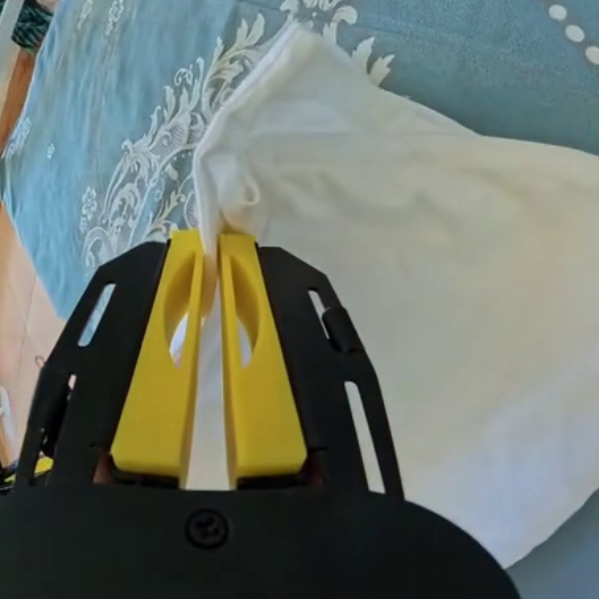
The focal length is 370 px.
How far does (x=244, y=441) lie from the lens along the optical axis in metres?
0.067

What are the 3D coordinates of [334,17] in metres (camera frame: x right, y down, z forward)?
(0.038, -0.207, 0.229)

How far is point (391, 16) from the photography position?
206mm

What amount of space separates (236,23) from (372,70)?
0.156m

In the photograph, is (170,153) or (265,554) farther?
(170,153)

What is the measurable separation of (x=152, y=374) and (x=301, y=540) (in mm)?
43

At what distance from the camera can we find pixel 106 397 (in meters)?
0.066

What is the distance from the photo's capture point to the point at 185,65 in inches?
12.49

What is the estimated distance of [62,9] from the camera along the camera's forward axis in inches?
17.98

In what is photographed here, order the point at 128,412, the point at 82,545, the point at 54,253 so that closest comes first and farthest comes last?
the point at 82,545, the point at 128,412, the point at 54,253

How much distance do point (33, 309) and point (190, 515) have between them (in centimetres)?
256.7

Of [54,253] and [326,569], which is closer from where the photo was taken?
[326,569]

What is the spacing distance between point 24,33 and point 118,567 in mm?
2680

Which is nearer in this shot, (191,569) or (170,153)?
(191,569)

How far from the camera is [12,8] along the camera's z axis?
0.404 metres

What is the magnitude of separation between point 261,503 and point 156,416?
27 mm

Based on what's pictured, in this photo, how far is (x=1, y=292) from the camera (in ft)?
7.640

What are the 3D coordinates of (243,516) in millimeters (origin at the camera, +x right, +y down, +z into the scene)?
(-7, 33, 51)

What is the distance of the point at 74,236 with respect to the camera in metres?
0.450

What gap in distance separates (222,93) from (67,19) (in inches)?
19.39

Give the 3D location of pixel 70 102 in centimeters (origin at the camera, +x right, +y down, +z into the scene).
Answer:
(-35.0, -30.9, 44.6)

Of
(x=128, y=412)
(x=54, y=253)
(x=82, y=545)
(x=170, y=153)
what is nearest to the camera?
(x=82, y=545)

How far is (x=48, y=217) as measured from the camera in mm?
493
